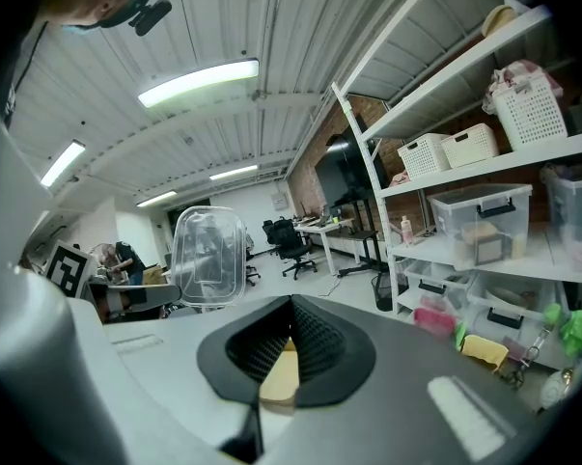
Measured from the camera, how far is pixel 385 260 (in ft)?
5.591

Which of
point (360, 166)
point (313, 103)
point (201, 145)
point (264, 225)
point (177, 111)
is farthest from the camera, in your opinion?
point (264, 225)

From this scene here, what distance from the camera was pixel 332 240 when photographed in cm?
294.4

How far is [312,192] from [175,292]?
3.277m

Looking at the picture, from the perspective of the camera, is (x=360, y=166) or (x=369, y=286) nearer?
(x=360, y=166)

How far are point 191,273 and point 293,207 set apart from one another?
14.799ft

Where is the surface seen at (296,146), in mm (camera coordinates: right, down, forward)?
(144, -2163, 3330)

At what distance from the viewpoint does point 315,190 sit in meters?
3.059

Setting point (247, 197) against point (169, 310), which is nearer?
point (169, 310)

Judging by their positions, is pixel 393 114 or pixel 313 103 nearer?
pixel 393 114

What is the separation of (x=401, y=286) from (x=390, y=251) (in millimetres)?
490

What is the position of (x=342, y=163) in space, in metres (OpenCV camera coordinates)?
(0.528, -0.707, 1.371)

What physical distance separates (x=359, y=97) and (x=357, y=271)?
86.28 inches

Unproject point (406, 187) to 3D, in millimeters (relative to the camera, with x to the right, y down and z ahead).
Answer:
(648, -244, 672)

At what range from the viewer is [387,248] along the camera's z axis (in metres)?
0.945

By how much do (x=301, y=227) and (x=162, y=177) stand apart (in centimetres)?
333.1

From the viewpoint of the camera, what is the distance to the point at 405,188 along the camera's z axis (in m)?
0.680

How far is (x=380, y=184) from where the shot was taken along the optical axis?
996 mm

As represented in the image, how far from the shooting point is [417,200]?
1112mm

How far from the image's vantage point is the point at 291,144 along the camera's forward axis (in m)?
3.189

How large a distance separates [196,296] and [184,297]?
0.75 inches

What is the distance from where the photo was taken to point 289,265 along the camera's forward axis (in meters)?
2.955

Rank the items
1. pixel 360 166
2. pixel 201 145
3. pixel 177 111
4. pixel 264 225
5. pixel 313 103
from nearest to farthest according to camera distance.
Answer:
pixel 360 166 → pixel 177 111 → pixel 313 103 → pixel 201 145 → pixel 264 225
